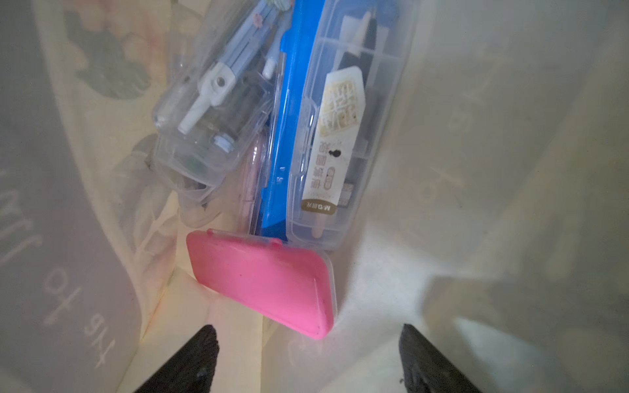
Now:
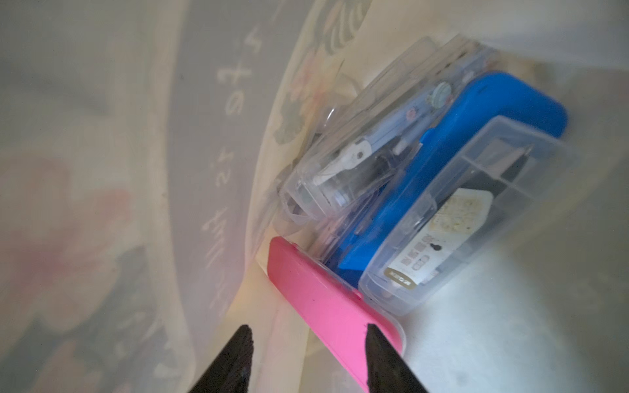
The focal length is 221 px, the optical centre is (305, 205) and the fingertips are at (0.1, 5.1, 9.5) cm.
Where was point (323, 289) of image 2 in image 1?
[244, 256]
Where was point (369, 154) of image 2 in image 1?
[233, 80]
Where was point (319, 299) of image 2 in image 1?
[245, 270]
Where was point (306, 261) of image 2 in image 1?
[224, 239]
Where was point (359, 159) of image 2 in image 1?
[223, 87]
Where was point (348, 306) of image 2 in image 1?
[272, 259]
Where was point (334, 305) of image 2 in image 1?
[260, 267]
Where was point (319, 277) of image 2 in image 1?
[237, 246]
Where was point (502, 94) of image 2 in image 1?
out of view
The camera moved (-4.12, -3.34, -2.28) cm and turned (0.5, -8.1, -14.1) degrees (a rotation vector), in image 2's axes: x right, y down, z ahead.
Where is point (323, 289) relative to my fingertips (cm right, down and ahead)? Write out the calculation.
Same point in image 1: (244, 256)
Lens distortion: small
Without the rotation = (244, 256) rotated by (-0.5, 8.1, 14.1) degrees = (266, 244)
Parallax in x = 266 - 323 = -57 px
Pixels from centre = 266 - 305 = -39 px
Depth = (focal length · move right - pixels from centre · move ahead) / parallax = (221 · (-4.12) - (-39) · (-2.28)) / (-57) = (-910.52 - 88.92) / (-57) = -999.44 / (-57) = 17.5 cm
Right of the camera ≈ 1.4 cm
Down from the camera ≈ 6.2 cm
From the fingertips = (right, down, depth) - fingertips = (1.4, 6.2, 17.5) - (0.1, 5.1, 9.5) = (1.3, 1.1, 8.0) cm
Between the fingers? no
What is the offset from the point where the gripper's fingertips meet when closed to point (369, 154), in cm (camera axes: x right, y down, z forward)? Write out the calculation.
Same point in image 1: (233, 80)
Lens distortion: small
Without the rotation = (233, 80) rotated by (-0.5, 8.1, 14.1) degrees = (297, 76)
Parallax in y = 76 - 154 = -78 px
Pixels from centre = 76 - 205 = -129 px
Depth = (focal length · move down - pixels from centre · move ahead) / parallax = (221 · (-3.34) - (-129) · (-2.28)) / (-78) = (-738.14 - 294.12) / (-78) = -1032.26 / (-78) = 13.2 cm
Right of the camera = (x - centre x) · depth / focal length = (369 - 305) · 13.2 / 221 = 3.8 cm
Down from the camera = (y - centre y) · depth / focal length = (154 - 205) · 13.2 / 221 = -3.0 cm
From the fingertips = (right, down, depth) - fingertips = (3.8, -3.0, 13.2) - (0.1, 5.1, 9.5) = (3.7, -8.1, 3.7) cm
Between the fingers? no
